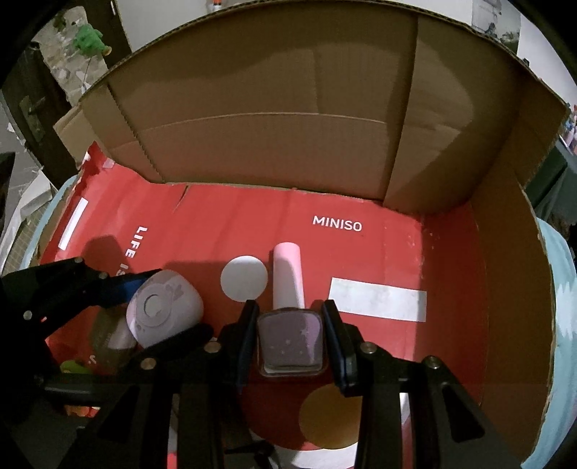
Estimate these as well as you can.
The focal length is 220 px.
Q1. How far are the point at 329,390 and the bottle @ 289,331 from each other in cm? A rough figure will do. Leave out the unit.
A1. 4

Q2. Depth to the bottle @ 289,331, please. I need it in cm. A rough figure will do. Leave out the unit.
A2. 10

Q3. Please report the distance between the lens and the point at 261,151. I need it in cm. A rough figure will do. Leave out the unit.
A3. 14

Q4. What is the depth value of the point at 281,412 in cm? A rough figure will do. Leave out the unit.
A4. 10

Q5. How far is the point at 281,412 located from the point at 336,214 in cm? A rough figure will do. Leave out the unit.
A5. 13

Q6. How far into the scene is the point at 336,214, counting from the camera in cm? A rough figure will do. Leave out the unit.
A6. 16

